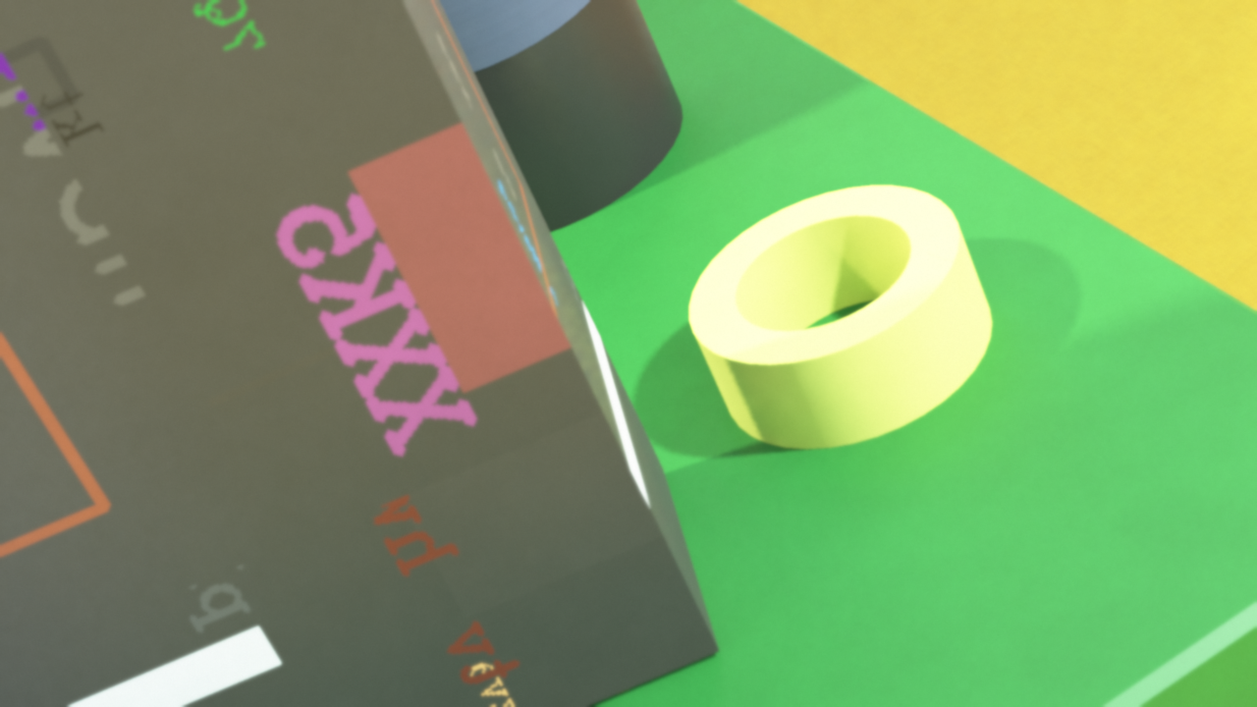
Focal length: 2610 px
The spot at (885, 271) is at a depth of 18 inches.
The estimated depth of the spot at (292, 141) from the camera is 14 inches.
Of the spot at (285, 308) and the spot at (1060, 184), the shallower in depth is the spot at (285, 308).
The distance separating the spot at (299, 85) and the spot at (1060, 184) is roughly 60 inches.
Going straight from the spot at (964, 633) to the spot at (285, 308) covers 4 inches.
